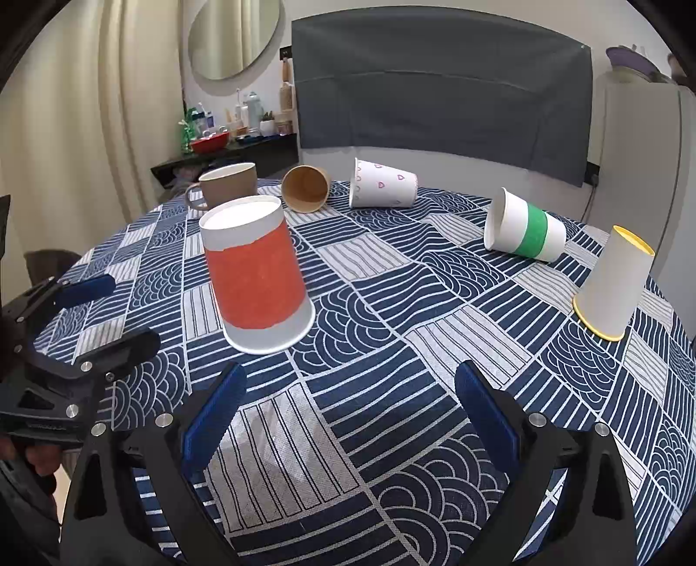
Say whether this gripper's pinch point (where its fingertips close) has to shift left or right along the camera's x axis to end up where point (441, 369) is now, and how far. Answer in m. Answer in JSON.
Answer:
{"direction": "right", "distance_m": 0.060}

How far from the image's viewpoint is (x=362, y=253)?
0.28m

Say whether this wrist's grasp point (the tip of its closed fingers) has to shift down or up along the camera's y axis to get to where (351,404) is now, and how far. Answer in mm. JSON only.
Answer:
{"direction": "down", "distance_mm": 29}

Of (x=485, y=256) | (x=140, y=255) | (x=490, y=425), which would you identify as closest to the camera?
(x=490, y=425)

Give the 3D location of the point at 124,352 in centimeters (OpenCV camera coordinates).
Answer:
(-11.5, 3.2, 10.0)

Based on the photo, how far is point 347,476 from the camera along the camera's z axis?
109 millimetres

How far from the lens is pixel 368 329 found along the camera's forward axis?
7.50 inches

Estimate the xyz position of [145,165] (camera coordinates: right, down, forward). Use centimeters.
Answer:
(-92.5, -57.1, 86.6)

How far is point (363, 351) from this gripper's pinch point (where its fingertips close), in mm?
47

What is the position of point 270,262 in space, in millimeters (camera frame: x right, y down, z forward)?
(-44, -16, 148)

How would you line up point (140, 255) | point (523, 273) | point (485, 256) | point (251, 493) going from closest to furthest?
point (251, 493)
point (523, 273)
point (485, 256)
point (140, 255)

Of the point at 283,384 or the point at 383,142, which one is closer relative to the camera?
the point at 283,384

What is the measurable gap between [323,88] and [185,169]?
0.67 meters

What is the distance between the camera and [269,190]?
1.551 feet

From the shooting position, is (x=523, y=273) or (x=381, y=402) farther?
(x=523, y=273)

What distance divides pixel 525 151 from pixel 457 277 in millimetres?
845

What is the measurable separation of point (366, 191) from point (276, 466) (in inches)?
12.70

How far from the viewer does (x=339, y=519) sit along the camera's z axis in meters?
0.09

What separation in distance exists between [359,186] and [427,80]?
72.5cm

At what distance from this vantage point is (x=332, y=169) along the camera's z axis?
1021 mm

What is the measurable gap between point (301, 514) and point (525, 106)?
3.580 ft

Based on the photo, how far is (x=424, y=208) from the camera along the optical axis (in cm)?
36.9

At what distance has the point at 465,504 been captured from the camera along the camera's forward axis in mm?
89

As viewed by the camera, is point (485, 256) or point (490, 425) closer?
point (490, 425)

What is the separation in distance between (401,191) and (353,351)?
0.828ft

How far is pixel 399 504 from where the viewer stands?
3.73 inches

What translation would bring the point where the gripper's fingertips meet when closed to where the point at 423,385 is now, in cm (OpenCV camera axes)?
(4.5, 2.2, 2.1)
